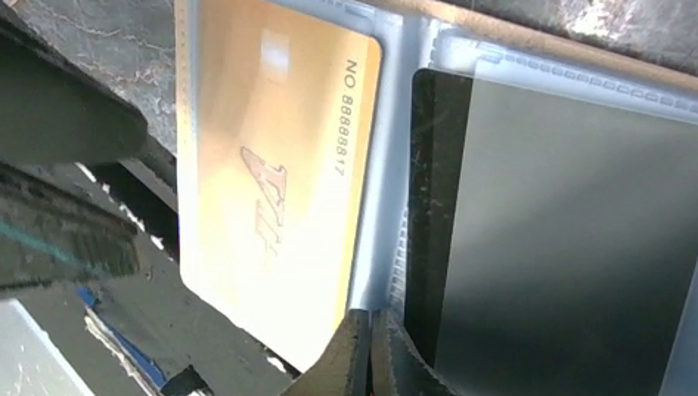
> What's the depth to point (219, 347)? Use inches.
8.3 in
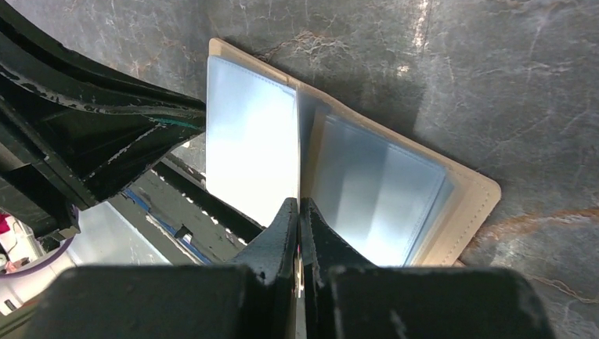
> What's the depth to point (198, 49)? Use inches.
8.0 in
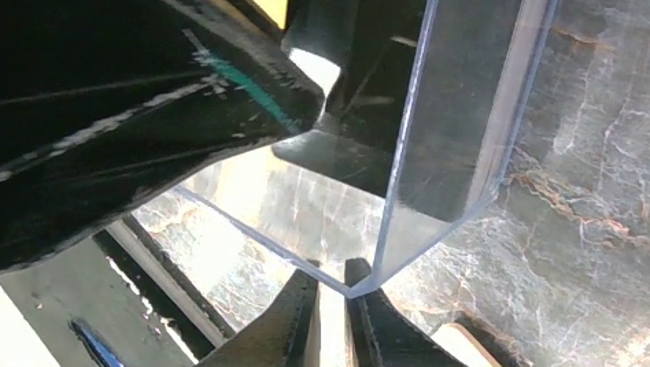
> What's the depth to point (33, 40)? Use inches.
3.3 in
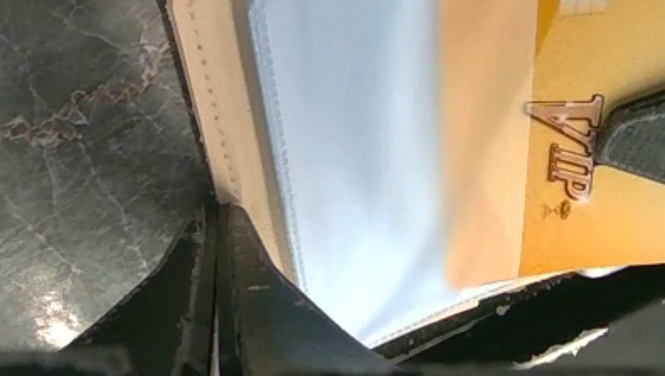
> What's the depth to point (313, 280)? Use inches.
6.4 in
